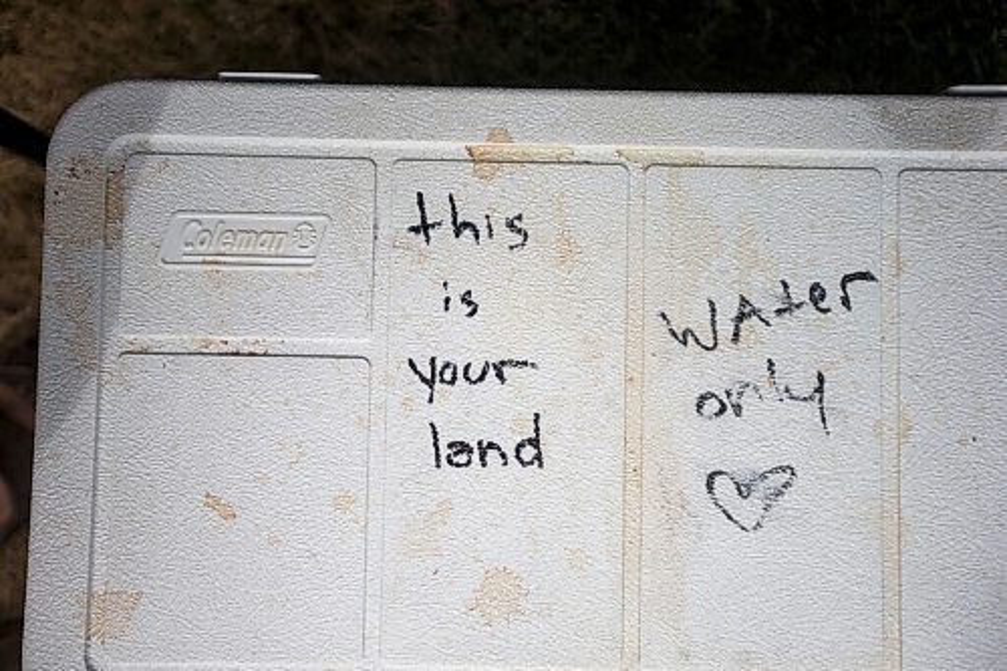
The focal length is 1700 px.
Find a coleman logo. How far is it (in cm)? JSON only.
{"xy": [244, 238], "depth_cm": 95.7}
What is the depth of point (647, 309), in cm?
95.1
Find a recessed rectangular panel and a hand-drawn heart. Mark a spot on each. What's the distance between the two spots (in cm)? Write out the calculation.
Recessed rectangular panel: pixel (506, 416), depth ≈ 94.7 cm
Hand-drawn heart: pixel (750, 494), depth ≈ 94.2 cm
Gap across the image ≈ 14.2 cm
Depth gap = 94.7 - 94.2 = 0.5 cm
Distance = √(gap across the image² + depth gap²) = √(14.2² + 0.5²) = 14.2 cm
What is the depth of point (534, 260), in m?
0.956
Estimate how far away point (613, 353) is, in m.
0.949
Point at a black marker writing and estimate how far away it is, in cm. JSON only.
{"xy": [764, 313], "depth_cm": 95.2}
